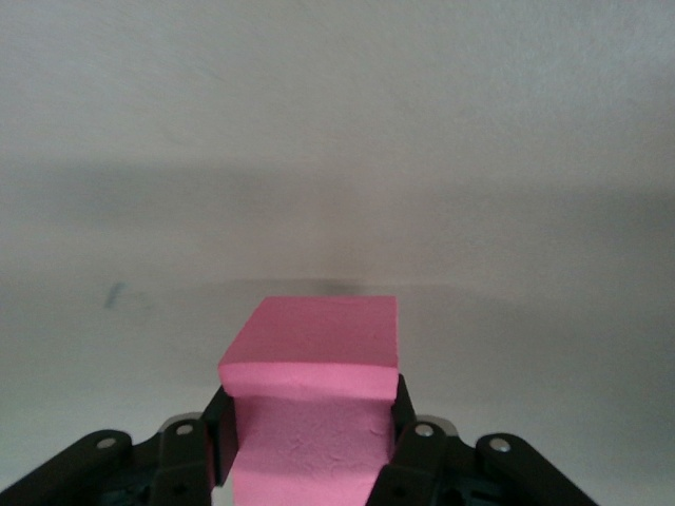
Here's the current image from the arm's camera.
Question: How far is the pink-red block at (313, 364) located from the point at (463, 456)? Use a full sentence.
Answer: From the pink-red block at (313, 364) to the point at (463, 456) it is 5.2 cm.

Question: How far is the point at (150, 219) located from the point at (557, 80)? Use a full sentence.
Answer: From the point at (150, 219) to the point at (557, 80) it is 21.1 cm.

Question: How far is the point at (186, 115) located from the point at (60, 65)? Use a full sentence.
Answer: From the point at (186, 115) to the point at (60, 65) it is 6.3 cm.

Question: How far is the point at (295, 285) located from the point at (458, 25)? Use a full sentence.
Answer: From the point at (295, 285) to the point at (458, 25) it is 14.7 cm.

